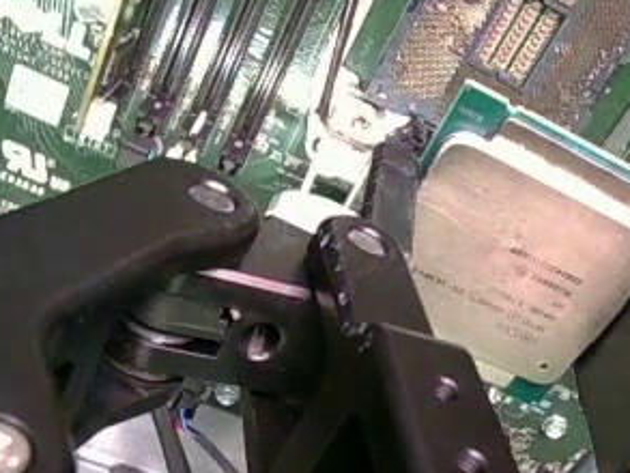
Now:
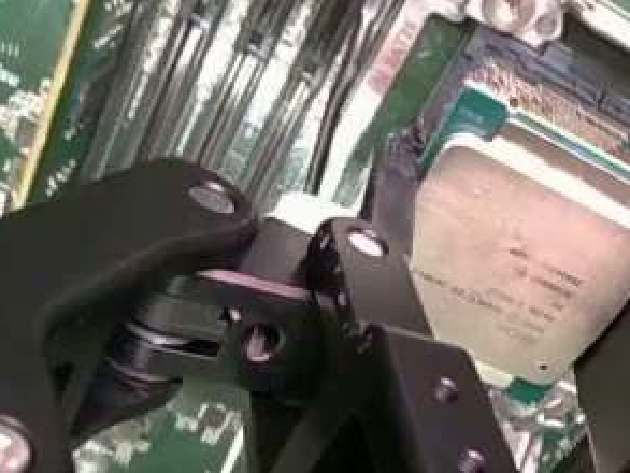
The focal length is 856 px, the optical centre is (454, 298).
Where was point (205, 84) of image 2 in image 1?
out of view
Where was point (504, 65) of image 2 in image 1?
out of view
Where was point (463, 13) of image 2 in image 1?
out of view
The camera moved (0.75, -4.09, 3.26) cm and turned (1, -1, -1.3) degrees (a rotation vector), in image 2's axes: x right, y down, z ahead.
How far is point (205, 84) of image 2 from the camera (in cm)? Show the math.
In image 1: out of view, so can't triangulate
Depth ~ 15.1 cm
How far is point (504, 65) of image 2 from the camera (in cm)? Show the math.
In image 1: out of view, so can't triangulate
Depth ~ 14.8 cm
